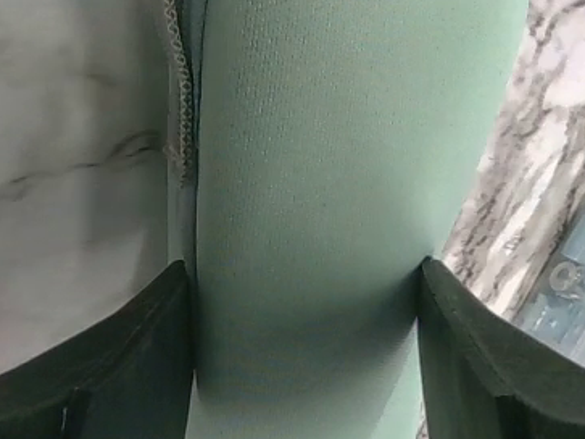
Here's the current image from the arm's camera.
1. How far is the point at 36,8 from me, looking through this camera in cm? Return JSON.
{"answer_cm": 13.3}
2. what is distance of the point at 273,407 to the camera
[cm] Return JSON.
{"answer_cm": 13.6}
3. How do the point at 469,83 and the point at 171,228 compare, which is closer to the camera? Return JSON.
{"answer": "point at 469,83"}
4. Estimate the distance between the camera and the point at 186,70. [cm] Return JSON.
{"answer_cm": 11.6}
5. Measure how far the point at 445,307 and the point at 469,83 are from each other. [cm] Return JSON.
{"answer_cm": 4.2}
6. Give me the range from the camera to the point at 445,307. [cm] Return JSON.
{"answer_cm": 11.1}
